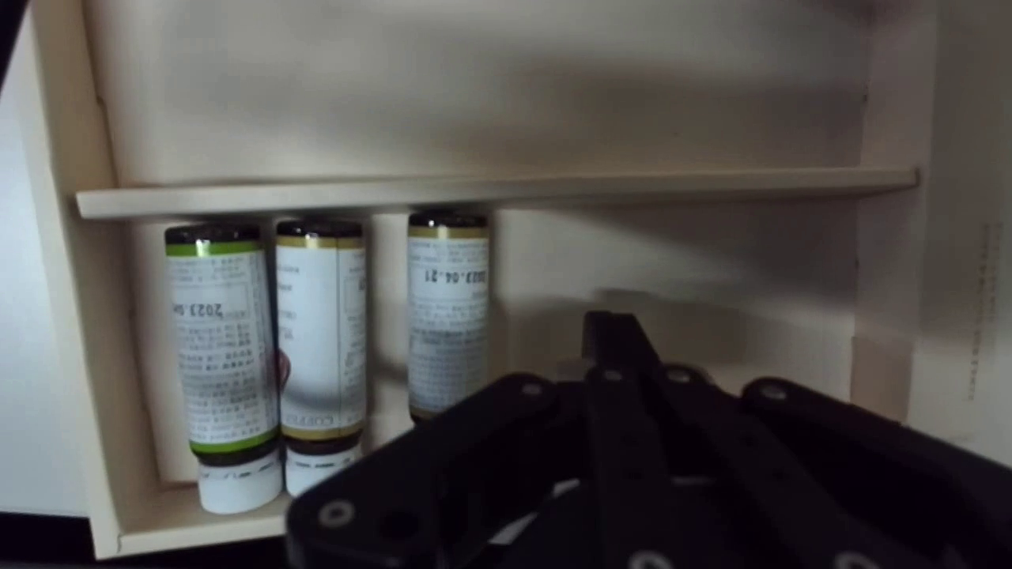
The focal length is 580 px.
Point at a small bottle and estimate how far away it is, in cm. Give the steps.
Location: (447, 234)
Endpoints: (409, 316), (487, 316)
Span in pixels = 487 − 409 = 78 px
Physical span ≈ 2.3 cm
Depth = focal length × physical span ÷ span in pixels = 580 × 2.3 ÷ 78 = 17.1 cm
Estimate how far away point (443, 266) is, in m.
0.165
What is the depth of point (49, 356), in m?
0.164
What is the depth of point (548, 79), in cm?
18.1
